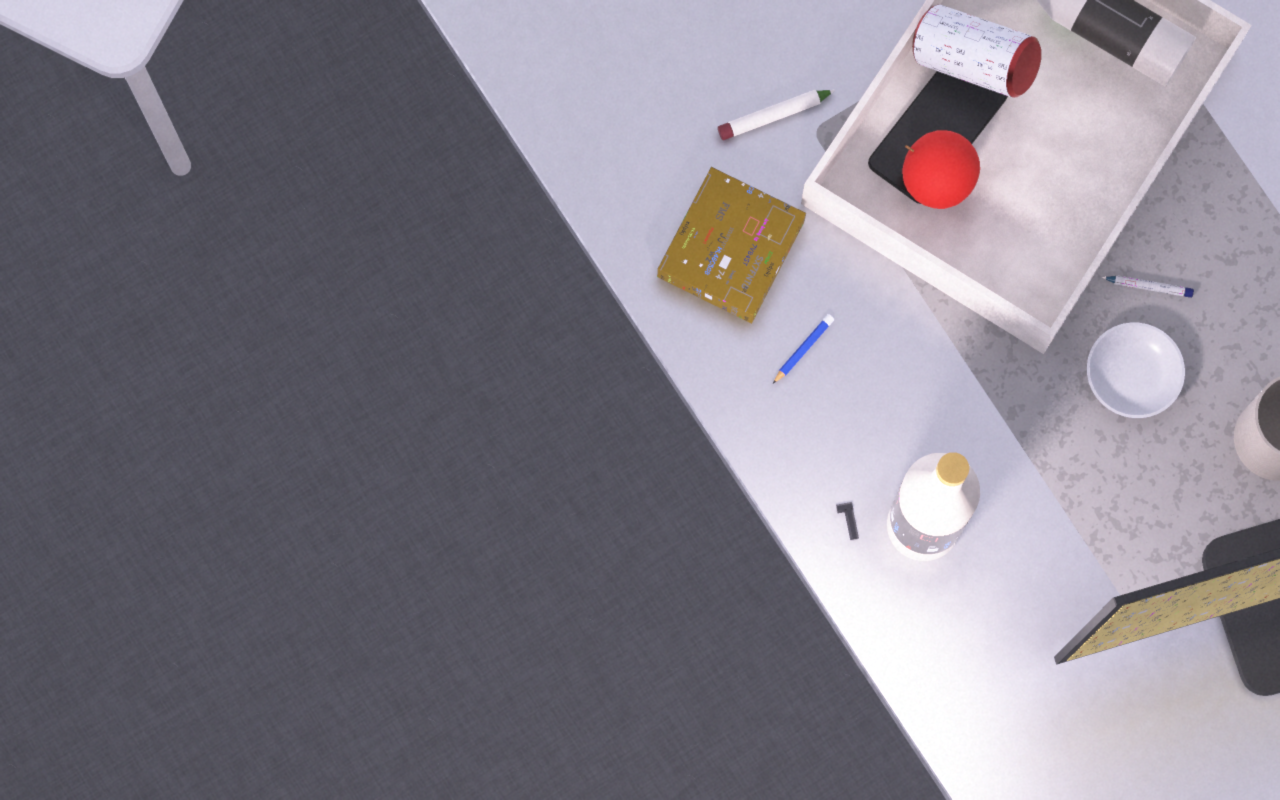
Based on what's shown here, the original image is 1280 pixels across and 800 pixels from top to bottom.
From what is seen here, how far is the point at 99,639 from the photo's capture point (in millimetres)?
4040

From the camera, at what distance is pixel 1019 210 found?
325.5 centimetres

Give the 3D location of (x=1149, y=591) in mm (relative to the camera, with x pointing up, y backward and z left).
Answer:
(-165, -2653, -438)

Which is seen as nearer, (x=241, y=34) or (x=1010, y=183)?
(x=1010, y=183)

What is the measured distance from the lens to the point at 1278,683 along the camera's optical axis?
3.141m

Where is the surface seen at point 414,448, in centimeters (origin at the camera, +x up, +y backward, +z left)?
(-6.4, -409.6, 29.9)

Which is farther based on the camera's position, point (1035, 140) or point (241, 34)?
point (241, 34)

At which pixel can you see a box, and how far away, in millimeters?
(731,245), 3212 millimeters

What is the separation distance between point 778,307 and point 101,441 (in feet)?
4.026

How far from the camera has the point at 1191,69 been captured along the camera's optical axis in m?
3.289

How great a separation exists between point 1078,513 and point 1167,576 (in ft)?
0.365

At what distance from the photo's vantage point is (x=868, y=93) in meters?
3.207

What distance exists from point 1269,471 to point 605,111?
31.09 inches

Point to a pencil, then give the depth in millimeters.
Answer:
[804, 347], 3217 millimeters

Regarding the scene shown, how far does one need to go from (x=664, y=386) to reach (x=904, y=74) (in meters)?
0.925

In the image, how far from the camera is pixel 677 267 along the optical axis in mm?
3207

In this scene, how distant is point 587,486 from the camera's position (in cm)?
408.6

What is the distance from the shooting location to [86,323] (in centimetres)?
413.1
